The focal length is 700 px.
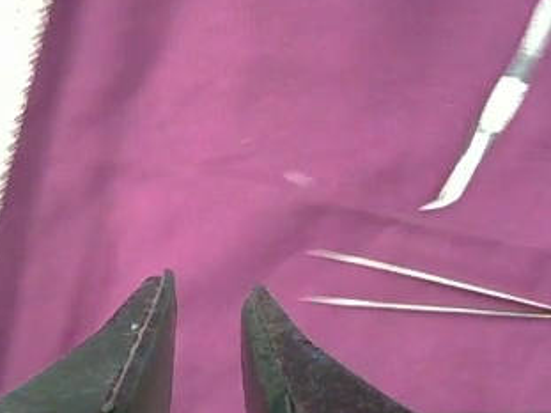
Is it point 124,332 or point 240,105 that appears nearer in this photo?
point 124,332

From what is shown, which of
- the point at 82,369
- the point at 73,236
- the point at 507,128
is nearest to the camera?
the point at 82,369

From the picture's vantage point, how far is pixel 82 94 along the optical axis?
0.813 ft

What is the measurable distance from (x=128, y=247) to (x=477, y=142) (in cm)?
13.7

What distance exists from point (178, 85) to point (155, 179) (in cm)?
3.6

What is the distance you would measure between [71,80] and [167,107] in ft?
0.118

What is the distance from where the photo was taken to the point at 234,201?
0.256m

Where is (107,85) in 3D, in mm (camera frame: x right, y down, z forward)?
(-62, -44, 250)

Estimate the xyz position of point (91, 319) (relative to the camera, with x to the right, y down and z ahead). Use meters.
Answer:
(-0.067, 0.041, 0.248)

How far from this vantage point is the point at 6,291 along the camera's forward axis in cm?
24.3

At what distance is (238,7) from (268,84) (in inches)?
1.20

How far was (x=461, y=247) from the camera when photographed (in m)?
0.268

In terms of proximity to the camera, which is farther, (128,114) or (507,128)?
(507,128)

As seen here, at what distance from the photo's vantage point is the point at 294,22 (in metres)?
0.262

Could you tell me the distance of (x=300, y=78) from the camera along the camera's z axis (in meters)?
0.262

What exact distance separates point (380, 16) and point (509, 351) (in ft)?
0.444

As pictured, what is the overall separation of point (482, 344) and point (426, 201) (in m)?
0.058

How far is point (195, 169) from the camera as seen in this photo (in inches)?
10.02

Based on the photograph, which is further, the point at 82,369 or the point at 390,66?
the point at 390,66

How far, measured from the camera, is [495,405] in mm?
268

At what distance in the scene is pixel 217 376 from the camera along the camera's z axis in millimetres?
253

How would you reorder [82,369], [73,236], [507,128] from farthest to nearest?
[507,128], [73,236], [82,369]

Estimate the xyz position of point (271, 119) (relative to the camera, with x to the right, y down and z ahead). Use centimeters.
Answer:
(-0.2, -3.2, 25.9)
